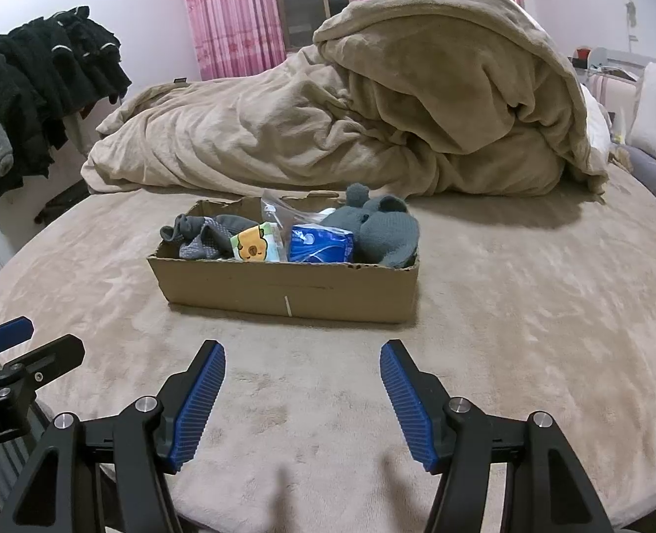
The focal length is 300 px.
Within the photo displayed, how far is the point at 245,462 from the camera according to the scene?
0.18 m

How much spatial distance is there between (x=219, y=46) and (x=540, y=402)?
323.4cm

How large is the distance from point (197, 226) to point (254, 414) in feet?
0.65

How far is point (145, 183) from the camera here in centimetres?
61.2

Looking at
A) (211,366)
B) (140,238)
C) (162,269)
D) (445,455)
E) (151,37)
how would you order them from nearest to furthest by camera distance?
(445,455), (211,366), (162,269), (140,238), (151,37)

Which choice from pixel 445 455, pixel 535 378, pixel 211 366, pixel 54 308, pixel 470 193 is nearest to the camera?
pixel 445 455

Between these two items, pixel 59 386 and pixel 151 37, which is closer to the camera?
pixel 59 386

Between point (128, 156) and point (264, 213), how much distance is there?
1.760 feet

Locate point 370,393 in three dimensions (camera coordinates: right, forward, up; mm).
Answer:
(34, 220, -97)

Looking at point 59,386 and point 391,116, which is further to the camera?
point 391,116

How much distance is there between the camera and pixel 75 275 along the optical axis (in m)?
0.36

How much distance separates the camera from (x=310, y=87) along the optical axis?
41.9 cm

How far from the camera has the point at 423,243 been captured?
1.209 feet

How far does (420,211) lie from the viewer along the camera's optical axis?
43.5cm

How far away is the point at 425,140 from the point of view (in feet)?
1.36

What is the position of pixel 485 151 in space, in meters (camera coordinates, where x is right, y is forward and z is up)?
(0.259, 0.421, 0.185)

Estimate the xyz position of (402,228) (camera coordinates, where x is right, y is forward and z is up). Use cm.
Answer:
(6.7, 26.3, 3.4)

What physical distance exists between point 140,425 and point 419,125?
0.47 meters

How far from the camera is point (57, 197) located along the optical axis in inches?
50.02

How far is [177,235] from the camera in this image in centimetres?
28.6

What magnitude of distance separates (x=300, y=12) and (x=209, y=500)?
3.19m

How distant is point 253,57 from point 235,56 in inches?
7.12
